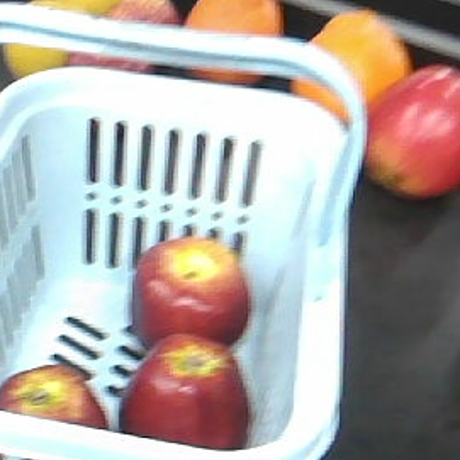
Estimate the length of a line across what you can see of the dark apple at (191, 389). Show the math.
Physical size ≈ 5.9 cm
Edges: (131, 379), (247, 399)
Size in pixels = √((247 − 131)² + (399 − 379)²) = 118 px
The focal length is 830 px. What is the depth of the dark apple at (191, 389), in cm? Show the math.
Depth = focal length × physical size / size in pixels = 830 × 5.9 / 118 = 41.5 cm
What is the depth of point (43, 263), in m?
0.545
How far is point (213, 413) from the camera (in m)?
0.413
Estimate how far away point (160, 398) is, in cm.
41.3
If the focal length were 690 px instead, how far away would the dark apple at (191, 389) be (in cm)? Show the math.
Depth = focal length × physical size / size in pixels = 690 × 5.9 / 118 = 34.5 cm
